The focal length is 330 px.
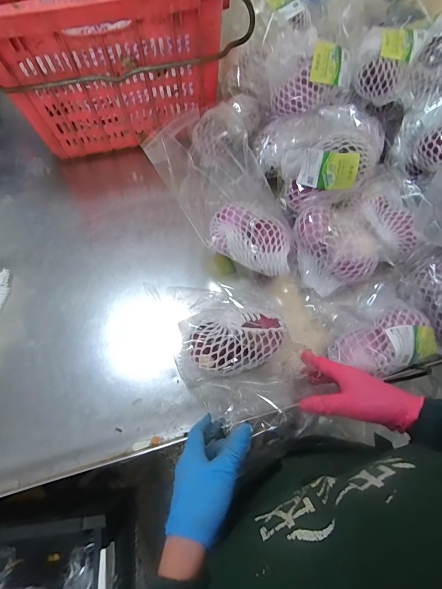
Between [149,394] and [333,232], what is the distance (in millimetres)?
400

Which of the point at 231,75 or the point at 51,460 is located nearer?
the point at 51,460

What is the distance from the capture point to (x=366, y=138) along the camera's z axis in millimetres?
548

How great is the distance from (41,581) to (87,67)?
0.89 meters

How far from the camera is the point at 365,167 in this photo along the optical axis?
21.40 inches

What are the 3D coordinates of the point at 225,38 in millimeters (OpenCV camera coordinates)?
(7, -462, 597)

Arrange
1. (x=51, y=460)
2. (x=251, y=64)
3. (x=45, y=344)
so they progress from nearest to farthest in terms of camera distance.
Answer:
(x=51, y=460) < (x=45, y=344) < (x=251, y=64)

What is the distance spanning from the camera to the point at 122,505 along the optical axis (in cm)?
63.5

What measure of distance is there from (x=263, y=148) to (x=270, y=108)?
0.290ft

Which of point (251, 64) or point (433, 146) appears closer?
point (433, 146)

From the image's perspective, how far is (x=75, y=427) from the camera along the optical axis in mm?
513

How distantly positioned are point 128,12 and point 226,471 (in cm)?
59.5

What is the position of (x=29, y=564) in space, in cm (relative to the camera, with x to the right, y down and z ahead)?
(-36.2, 50.9, 62.5)

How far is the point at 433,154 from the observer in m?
0.58

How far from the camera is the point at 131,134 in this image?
675mm

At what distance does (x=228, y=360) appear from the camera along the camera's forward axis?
0.47 m

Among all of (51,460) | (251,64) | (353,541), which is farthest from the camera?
(251,64)

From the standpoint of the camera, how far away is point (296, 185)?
0.59 meters

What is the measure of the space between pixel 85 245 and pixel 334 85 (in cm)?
55.9

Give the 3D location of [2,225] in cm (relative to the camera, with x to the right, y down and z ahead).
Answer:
(-43.1, -13.7, 65.3)

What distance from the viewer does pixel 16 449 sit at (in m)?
0.50

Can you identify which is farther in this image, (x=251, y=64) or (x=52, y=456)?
(x=251, y=64)

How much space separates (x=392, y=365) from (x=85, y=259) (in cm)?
54.3
